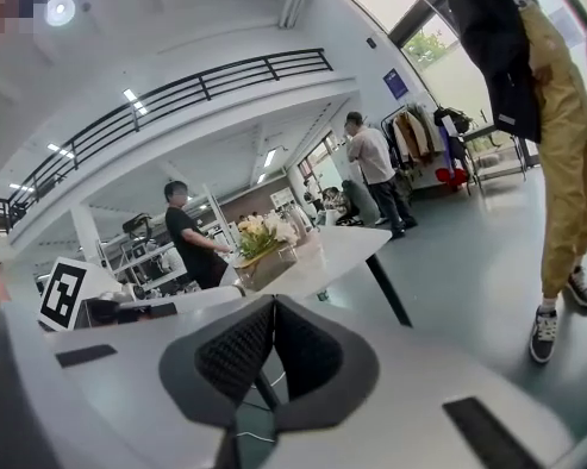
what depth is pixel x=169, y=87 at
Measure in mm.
approximately 1961 mm

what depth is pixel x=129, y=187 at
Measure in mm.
approximately 2615 mm

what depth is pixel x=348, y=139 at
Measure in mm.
approximately 3347 mm

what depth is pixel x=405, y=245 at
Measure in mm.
approximately 1903 mm

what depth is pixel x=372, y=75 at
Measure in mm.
approximately 2365 mm

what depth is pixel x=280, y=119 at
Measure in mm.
approximately 3305 mm

